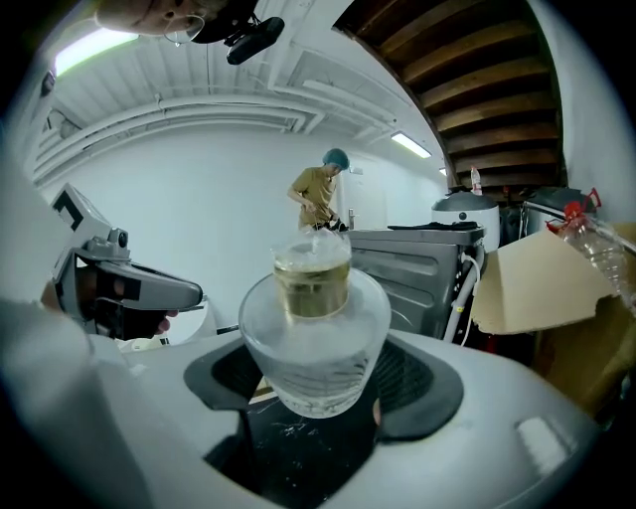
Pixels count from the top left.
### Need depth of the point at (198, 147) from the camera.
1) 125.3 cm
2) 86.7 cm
1) 125.3 cm

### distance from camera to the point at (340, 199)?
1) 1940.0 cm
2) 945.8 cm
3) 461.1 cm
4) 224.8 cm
4) 224.8 cm

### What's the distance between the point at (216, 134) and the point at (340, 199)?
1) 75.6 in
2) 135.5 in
1) 75.6 in

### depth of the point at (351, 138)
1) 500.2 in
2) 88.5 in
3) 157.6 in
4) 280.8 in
2) 88.5 in

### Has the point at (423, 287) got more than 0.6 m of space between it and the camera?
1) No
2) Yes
1) No

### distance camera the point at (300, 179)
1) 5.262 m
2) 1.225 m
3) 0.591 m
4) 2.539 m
2) 1.225 m

